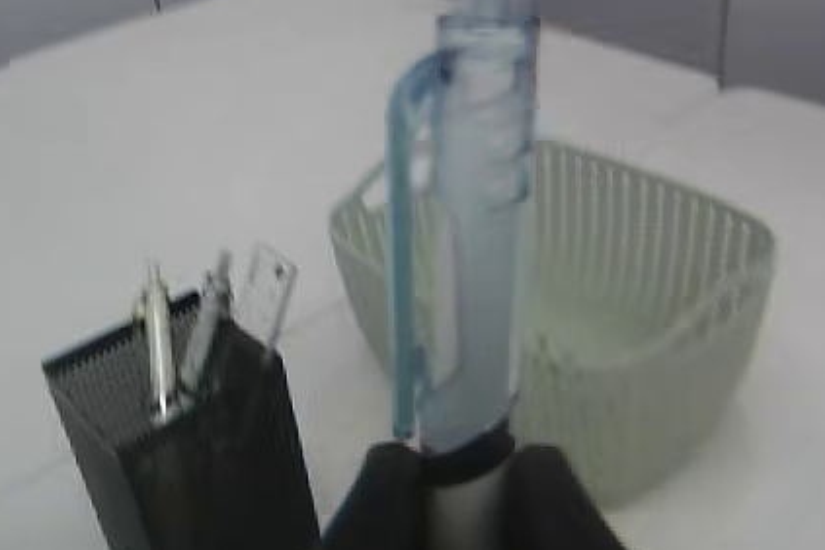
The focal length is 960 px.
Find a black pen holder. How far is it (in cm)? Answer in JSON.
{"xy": [201, 496], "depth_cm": 37.8}
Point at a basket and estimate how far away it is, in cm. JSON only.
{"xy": [652, 272], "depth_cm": 53.5}
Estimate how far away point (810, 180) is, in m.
0.681
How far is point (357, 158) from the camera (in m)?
0.766
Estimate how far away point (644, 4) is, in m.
1.101
